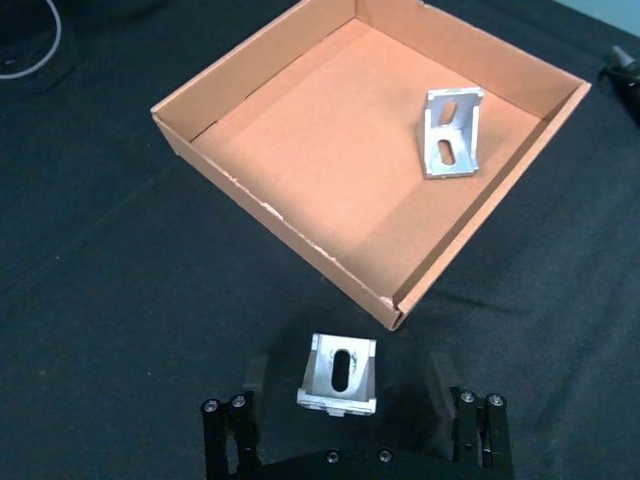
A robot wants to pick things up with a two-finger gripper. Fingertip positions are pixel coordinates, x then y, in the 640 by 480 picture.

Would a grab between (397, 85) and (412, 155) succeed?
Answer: No

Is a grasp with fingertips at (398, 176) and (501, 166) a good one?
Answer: No

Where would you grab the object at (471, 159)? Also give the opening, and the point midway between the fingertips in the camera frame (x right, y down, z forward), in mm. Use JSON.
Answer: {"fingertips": [[404, 141], [489, 136]], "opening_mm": 58, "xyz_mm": [86, -69, 265]}

